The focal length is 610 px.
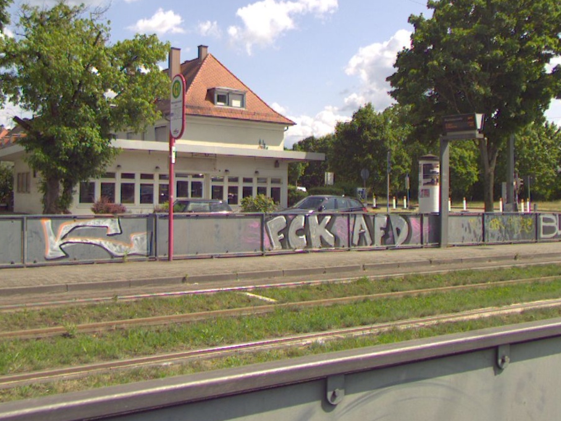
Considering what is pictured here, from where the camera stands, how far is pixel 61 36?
802 inches

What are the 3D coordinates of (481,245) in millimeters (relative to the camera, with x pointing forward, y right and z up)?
(16012, 4906, -796)

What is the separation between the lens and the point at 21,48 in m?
20.6

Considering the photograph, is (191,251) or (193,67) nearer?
(191,251)

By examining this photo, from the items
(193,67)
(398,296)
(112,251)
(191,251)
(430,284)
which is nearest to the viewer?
(398,296)

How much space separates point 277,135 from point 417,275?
34769 mm

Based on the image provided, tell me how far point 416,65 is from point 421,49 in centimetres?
174

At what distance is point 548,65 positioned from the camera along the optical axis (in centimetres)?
3105

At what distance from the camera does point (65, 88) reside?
2439 centimetres

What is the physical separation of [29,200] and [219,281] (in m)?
25.8

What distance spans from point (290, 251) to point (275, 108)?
1298 inches

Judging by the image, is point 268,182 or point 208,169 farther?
point 268,182

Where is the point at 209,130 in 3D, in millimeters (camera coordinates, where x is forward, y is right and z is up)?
(41749, -4935, 5371)

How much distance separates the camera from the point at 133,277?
934cm

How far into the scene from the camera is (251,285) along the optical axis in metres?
9.70

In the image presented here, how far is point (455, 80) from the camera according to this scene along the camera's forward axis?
3277 cm

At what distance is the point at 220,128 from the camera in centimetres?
4231

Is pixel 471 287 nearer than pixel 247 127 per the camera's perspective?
Yes

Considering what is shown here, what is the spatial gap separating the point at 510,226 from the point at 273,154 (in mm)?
17809

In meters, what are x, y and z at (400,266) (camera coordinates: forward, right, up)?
(12.30, 2.27, -1.03)

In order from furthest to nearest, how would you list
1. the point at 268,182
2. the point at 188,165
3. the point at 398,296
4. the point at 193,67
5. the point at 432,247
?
the point at 193,67, the point at 268,182, the point at 188,165, the point at 432,247, the point at 398,296

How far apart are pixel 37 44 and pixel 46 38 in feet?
2.99

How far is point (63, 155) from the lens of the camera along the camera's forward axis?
21834mm
